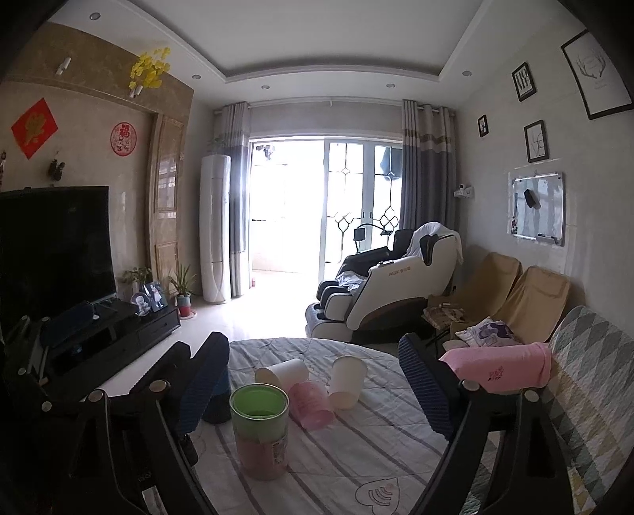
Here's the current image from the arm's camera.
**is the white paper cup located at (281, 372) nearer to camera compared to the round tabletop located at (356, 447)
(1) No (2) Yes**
1

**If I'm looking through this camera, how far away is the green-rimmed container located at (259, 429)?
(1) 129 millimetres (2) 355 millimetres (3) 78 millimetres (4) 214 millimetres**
4

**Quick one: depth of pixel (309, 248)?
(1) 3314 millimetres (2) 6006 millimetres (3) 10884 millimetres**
1

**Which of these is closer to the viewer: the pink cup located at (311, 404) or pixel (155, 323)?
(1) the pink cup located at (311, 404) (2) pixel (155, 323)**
1

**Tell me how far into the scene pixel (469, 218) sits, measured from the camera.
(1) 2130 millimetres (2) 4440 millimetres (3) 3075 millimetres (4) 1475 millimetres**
1

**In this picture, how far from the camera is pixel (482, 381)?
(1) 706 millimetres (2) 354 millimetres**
1

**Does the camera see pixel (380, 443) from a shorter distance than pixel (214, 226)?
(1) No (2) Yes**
2

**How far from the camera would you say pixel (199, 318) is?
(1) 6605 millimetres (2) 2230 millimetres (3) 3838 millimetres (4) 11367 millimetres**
2

